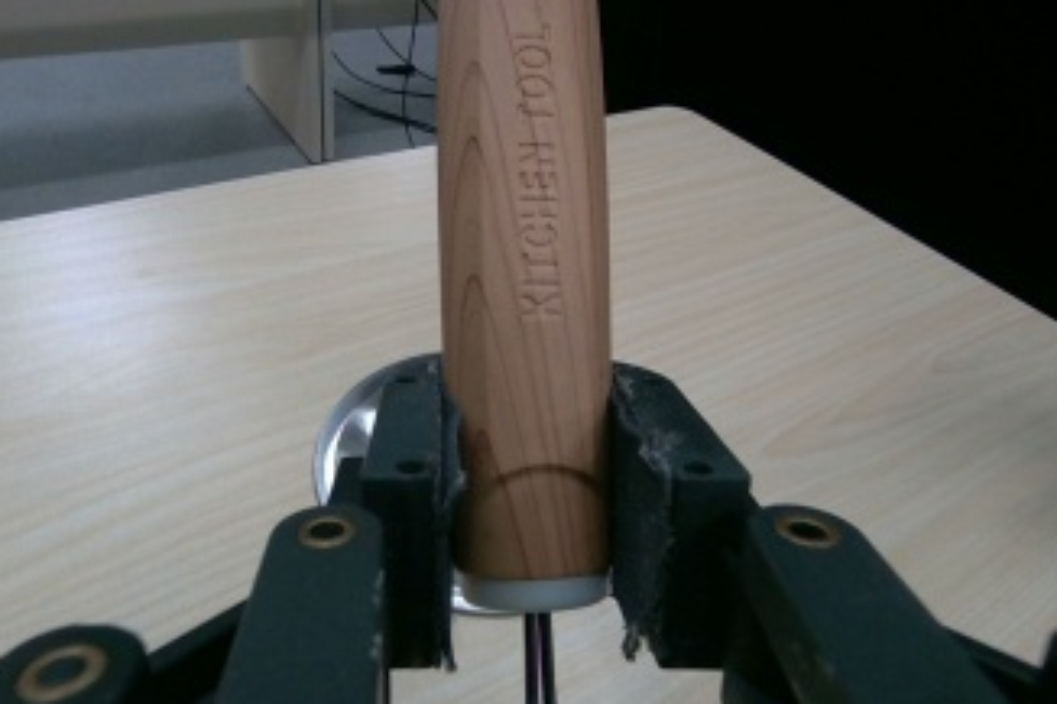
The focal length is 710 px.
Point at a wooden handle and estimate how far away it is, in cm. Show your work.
Location: (520, 98)
Edge pixels: (444, 281), (609, 278)
Apparent span = sqrt((609 - 444)^2 + (281 - 278)^2) = 165 px
Physical span ≈ 2.3 cm
Distance from the camera = focal length * physical span / apparent span = 710 * 2.3 / 165 = 9.9 cm
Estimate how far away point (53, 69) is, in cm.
203.5
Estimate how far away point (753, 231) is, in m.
0.506
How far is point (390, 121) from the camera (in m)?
2.119
